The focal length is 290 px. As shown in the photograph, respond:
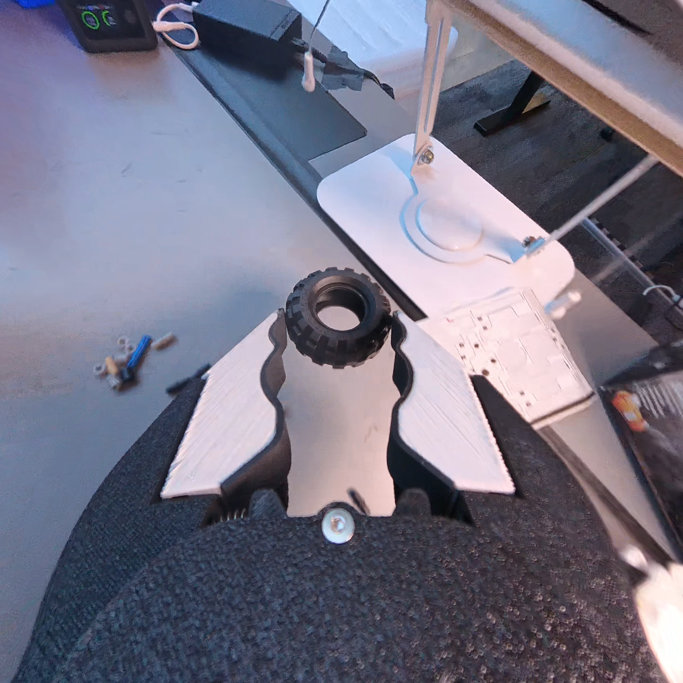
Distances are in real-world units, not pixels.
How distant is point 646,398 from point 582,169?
5.948ft

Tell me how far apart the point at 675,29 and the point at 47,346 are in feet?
1.127

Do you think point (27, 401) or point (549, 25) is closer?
point (549, 25)

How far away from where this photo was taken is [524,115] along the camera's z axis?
5.041 feet

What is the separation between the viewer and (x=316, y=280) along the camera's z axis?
147 millimetres

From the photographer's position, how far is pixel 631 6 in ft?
0.309

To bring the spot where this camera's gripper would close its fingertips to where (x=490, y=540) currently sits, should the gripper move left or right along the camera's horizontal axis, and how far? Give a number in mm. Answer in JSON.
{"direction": "right", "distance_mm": 26}

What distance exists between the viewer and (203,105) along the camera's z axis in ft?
0.978

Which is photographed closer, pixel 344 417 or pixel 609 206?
pixel 344 417

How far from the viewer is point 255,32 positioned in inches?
12.11

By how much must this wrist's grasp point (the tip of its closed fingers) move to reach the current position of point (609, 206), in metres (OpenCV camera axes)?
(1.271, -0.625, 1.208)

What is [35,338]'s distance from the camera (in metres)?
0.199

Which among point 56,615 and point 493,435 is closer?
point 56,615

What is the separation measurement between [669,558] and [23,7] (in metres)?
0.779

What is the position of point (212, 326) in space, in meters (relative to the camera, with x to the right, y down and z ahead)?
(-0.098, -0.011, 0.218)

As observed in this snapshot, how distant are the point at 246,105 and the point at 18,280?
0.265 m

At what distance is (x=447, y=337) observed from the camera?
0.234 meters

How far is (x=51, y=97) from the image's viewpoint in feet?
0.907

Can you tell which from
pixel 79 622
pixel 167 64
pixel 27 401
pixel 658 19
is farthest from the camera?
pixel 167 64

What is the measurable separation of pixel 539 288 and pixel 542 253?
0.041 m

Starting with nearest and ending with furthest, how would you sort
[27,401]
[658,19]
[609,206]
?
[658,19] < [27,401] < [609,206]

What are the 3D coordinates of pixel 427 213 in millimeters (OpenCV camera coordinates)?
(81, -120, 269)

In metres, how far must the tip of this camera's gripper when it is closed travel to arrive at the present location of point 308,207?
0.164

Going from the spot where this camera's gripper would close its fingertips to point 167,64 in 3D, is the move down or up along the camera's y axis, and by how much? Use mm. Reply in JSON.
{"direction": "up", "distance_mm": 288}

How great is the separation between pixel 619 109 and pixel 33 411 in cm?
34.8

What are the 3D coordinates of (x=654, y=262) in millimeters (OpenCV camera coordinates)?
(1384, -351, 1269)

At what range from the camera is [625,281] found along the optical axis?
122.7cm
